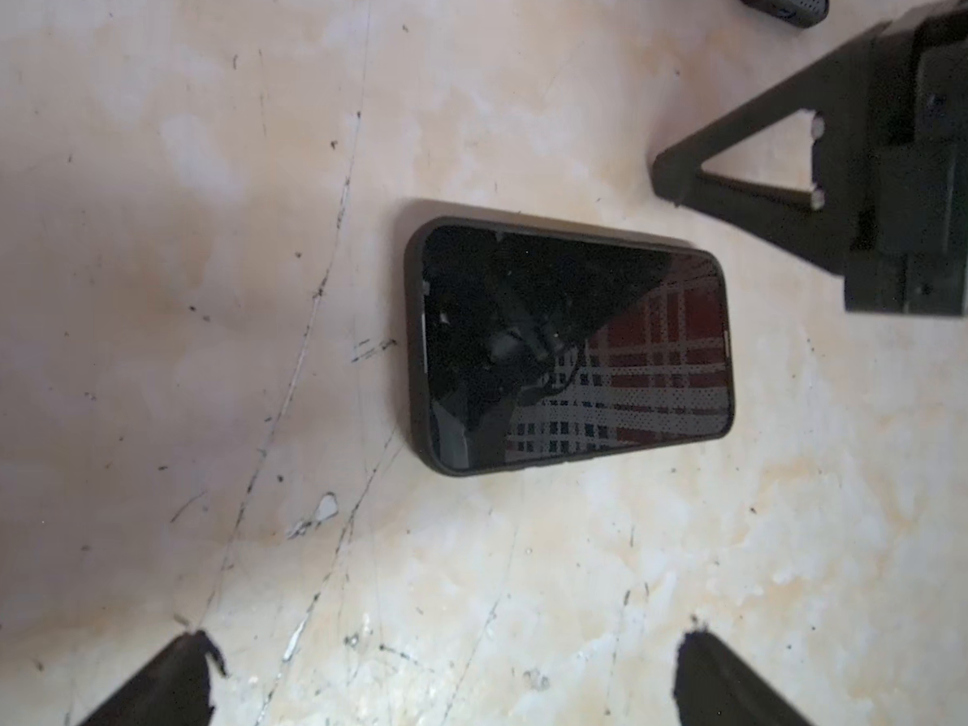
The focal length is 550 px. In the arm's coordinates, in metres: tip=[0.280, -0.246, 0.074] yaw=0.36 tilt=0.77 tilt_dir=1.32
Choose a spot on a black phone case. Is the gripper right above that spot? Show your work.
Black phone case: at (506, 226)
Where the gripper would land: (321, 583)
Error right in the picture ≈ 0.056 m
Error up in the picture ≈ 0.101 m
Picture right, in the arm's axes = (cos(yaw), sin(yaw)) = (cos(0.36), sin(0.36)) = (0.936, 0.352)
Picture up, in the arm's axes = (-sin(yaw), cos(yaw)) = (-0.352, 0.936)
Move = error right · picture right + error up · picture up = 0.056 · (0.936, 0.352) + 0.101 · (-0.352, 0.936) = (0.017, 0.114) m
Goal = tip + move = (0.280, -0.246) + (0.017, 0.114) = (0.297, -0.132) m
Length of the move = √(0.017² + 0.114²) = 0.115 m
Lined up (within 0.02 m)? 0.115 ≥ 0.02, so no
